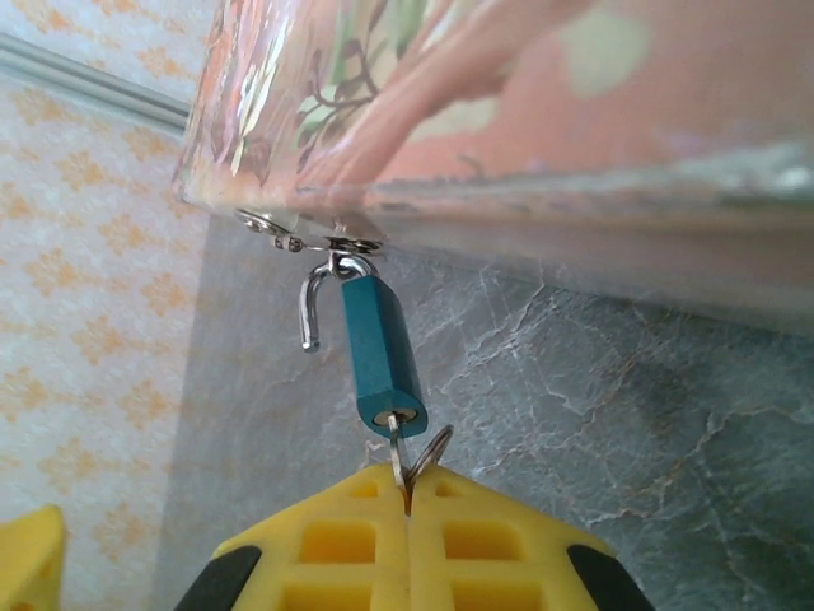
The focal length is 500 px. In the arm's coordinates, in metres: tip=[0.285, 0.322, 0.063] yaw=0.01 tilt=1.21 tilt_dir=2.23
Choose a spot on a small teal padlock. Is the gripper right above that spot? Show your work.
Small teal padlock: at (388, 387)
Spot straight below the gripper: (584, 490)
Gap right in the image ≈ 0.010 m, ignoring height (the point only appears left of the landing spot because of the viewpoint)
Gap up in the image ≈ 0.016 m
Image right, in the arm's axes = (cos(yaw), sin(yaw)) = (cos(0.01), sin(0.01)) = (1.000, 0.010)
Image up, in the arm's axes = (-sin(yaw), cos(yaw)) = (-0.010, 1.000)
Move = gap right · image right + gap up · image up = 0.010 · (1.000, 0.010) + 0.016 · (-0.010, 1.000) = (0.010, 0.016) m
New position = tip + move = (0.285, 0.322) + (0.010, 0.016) = (0.295, 0.338) m
Length of the move = √(0.010² + 0.016²) = 0.019 m
Lined up (within 0.02 m)? 0.019 < 0.02, so yes
